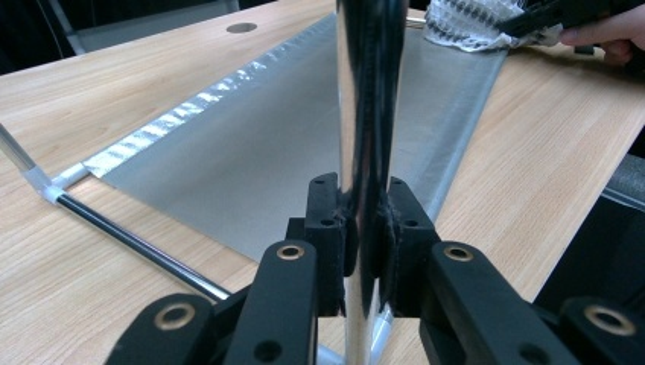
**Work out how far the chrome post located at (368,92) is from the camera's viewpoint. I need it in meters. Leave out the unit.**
0.067

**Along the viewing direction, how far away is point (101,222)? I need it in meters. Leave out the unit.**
0.228

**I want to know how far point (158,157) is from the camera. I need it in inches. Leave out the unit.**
11.2

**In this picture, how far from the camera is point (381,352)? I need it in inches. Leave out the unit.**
6.2

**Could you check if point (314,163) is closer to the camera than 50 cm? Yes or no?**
Yes.

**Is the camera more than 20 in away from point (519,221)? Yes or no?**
No.

